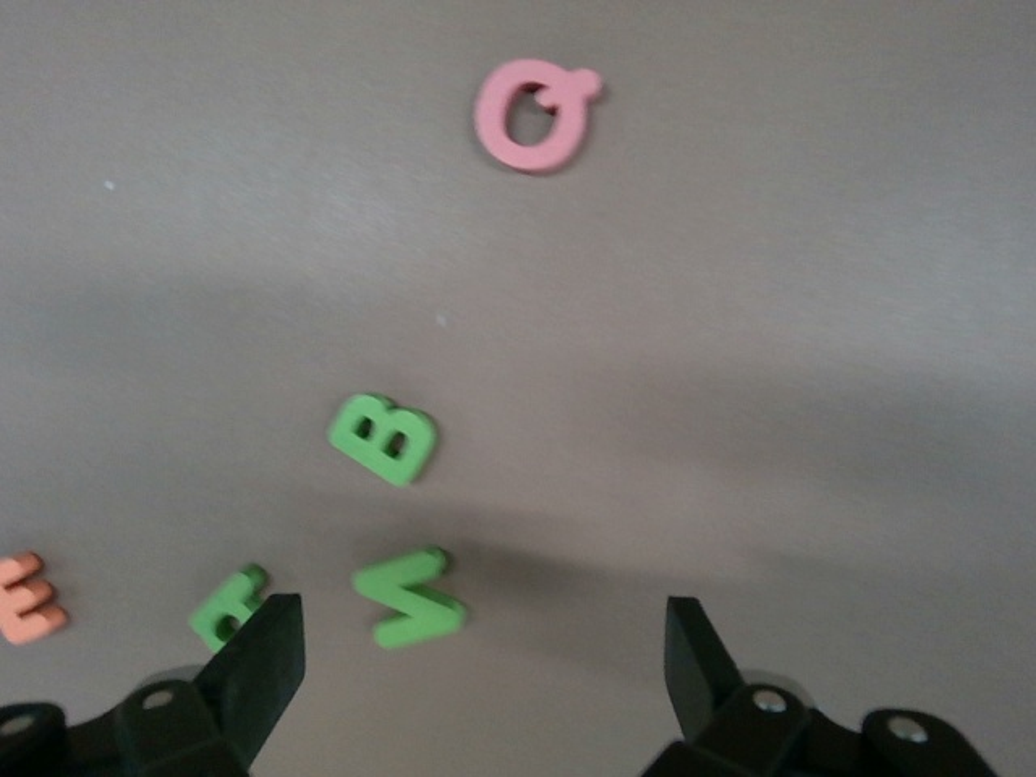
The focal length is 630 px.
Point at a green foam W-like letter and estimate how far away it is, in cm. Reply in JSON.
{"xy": [408, 598], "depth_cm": 21.7}
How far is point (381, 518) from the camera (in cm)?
22.3
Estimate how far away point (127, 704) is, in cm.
10.4
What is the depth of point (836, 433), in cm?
20.2
